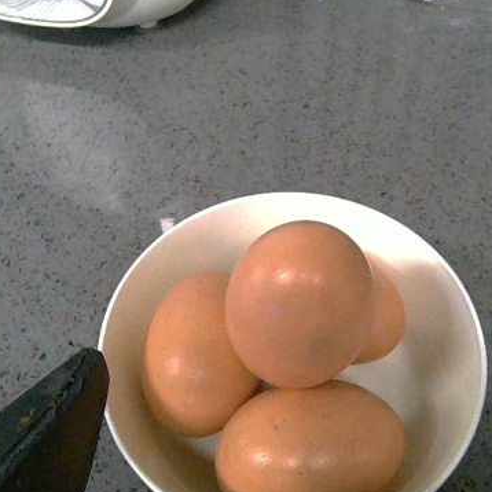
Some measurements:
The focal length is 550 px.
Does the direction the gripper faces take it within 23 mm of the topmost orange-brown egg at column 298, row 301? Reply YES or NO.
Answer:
YES
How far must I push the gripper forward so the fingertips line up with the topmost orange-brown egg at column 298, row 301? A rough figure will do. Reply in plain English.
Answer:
Approximately 37 mm.
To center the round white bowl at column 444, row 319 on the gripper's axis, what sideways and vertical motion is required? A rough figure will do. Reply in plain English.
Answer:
Go 48 mm right and 42 mm down.
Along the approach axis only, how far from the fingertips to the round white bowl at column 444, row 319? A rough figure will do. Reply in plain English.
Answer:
67 mm ahead.
